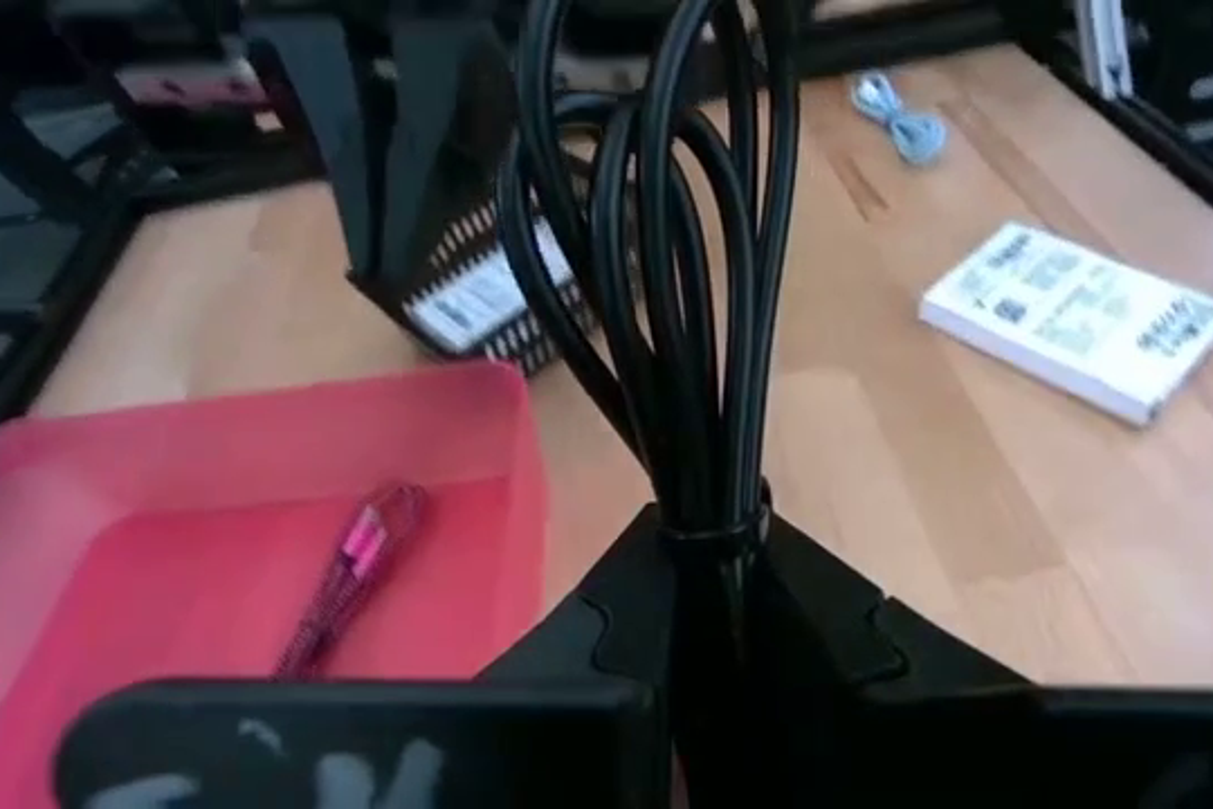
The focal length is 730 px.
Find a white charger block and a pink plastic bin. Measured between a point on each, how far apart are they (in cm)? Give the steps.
White charger block: pixel (1092, 324), depth ~ 34.7 cm
Pink plastic bin: pixel (129, 529), depth ~ 36.3 cm
Difference in the image plane ~ 48.6 cm
Depth difference = 36.3 - 34.7 = 1.6 cm
Total distance = sqrt(difference in the image plane**2 + depth difference**2) = sqrt(48.6**2 + 1.6**2) = 48.6 cm
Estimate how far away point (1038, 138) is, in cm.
48.5
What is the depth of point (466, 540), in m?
0.333
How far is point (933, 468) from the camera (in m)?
0.325
